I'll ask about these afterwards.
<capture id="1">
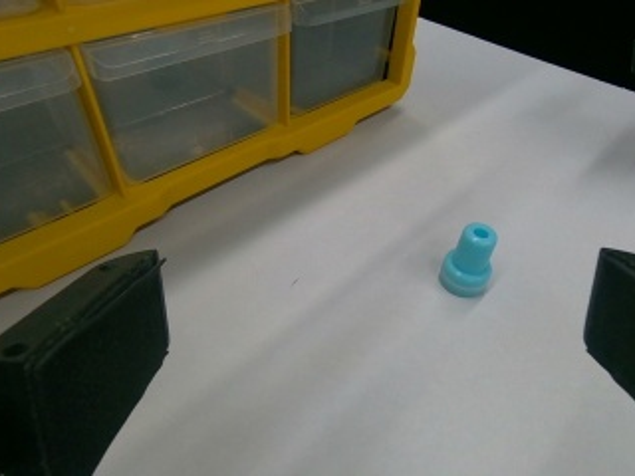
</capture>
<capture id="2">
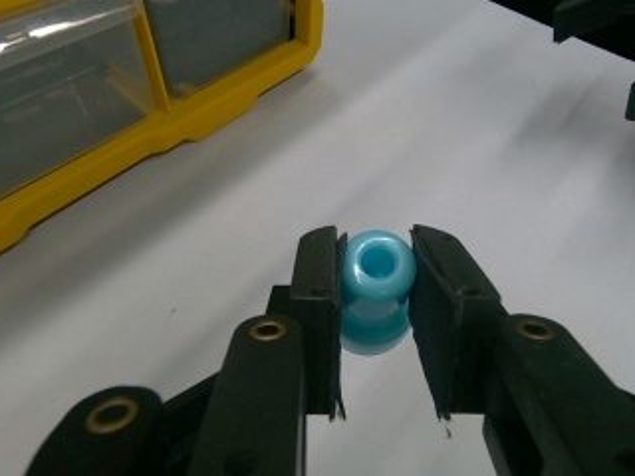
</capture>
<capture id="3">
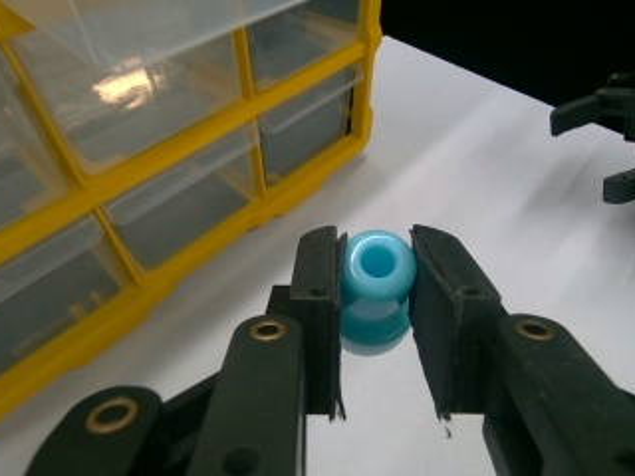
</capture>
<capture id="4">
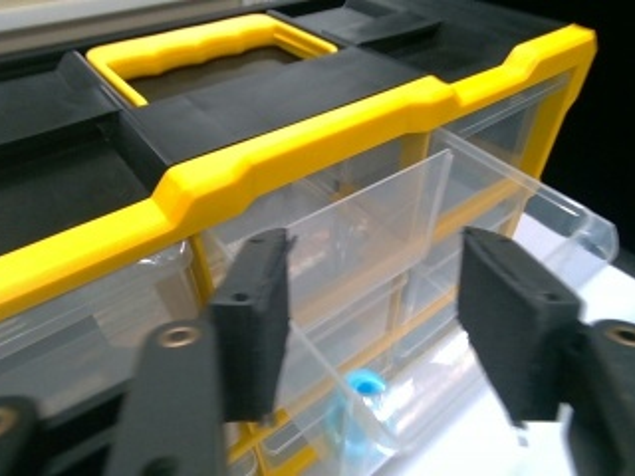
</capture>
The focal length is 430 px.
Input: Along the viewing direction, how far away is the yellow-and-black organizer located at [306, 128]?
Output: 15.9 cm
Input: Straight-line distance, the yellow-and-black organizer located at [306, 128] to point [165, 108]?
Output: 5.8 cm
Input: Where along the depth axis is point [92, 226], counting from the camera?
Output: 13.1 cm
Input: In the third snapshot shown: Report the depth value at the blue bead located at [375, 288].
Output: 8.9 cm
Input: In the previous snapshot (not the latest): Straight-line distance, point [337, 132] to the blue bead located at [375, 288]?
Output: 33.9 cm
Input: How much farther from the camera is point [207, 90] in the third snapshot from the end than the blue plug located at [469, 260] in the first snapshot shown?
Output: 6.2 cm
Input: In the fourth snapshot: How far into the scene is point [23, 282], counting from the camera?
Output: 11.7 cm
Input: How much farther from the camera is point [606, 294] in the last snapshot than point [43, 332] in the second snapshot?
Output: 28.7 cm
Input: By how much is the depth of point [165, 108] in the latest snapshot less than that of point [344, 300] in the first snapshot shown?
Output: 5.6 cm
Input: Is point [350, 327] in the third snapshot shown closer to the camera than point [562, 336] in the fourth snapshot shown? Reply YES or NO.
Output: NO
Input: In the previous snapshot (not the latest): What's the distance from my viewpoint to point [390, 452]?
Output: 26.4 cm
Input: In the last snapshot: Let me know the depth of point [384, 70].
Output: 19.9 cm
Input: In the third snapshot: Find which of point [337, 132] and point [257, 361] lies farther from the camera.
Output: point [337, 132]
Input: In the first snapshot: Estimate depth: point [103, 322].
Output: 7.0 cm
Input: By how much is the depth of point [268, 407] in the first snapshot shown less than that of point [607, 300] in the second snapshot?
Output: 5.4 cm
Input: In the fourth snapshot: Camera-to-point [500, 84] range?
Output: 21.1 cm
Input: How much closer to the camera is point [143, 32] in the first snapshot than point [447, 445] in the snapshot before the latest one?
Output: 6.7 cm
